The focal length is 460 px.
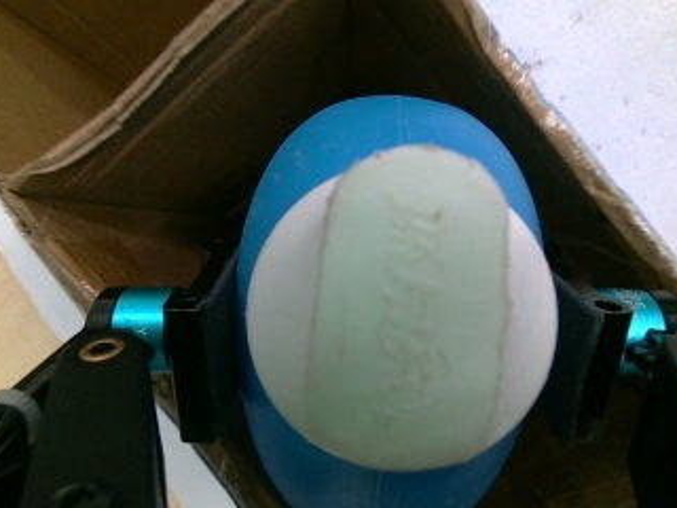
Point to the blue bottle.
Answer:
[392,318]

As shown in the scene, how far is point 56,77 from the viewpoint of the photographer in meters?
0.162

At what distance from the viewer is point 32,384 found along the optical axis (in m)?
0.070

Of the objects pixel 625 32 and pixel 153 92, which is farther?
pixel 625 32

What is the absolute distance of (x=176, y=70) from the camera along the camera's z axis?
93 mm

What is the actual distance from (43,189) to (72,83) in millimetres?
102

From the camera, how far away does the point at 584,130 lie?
24.5 centimetres

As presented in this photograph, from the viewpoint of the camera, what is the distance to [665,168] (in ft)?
0.795

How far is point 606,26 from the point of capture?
0.799 ft

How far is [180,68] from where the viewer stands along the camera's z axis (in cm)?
9.3

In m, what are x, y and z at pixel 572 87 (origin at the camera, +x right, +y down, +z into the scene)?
(0.125, -0.089, 0.245)

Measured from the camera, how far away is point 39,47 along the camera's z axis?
168mm

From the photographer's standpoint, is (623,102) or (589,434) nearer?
(589,434)

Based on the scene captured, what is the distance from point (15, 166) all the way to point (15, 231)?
0.699ft

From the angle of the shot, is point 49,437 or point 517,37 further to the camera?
point 517,37

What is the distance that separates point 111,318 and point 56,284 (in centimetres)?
23.8

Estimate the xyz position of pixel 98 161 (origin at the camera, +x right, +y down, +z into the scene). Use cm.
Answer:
(-5.3, -2.0, 10.1)

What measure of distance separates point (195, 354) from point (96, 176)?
56 mm
